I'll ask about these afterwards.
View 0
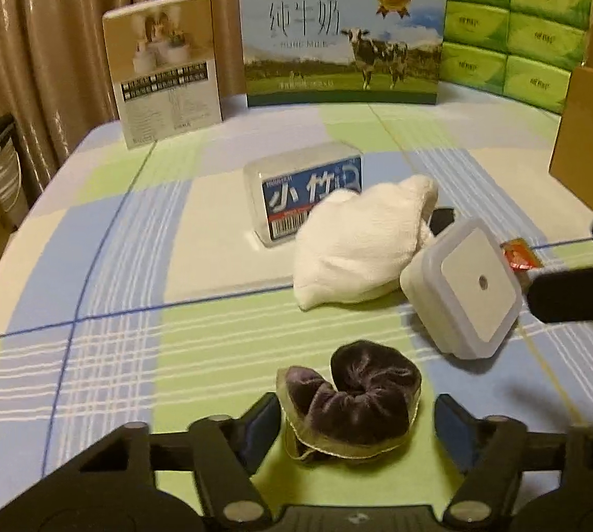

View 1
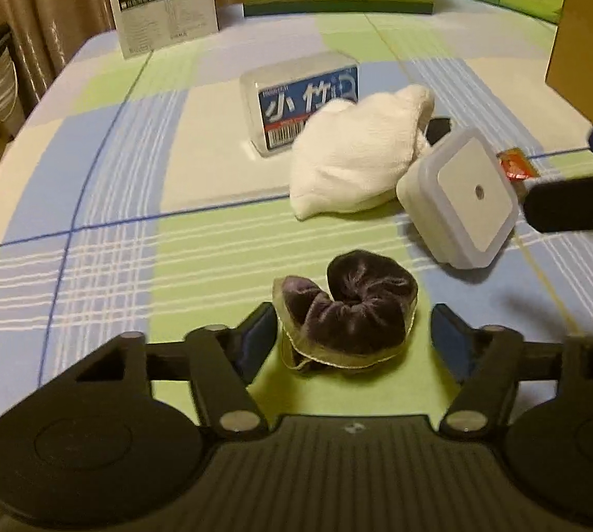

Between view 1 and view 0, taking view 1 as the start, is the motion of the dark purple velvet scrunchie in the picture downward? Yes.
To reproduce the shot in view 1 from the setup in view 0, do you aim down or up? Down.
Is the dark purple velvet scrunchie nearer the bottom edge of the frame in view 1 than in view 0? No.
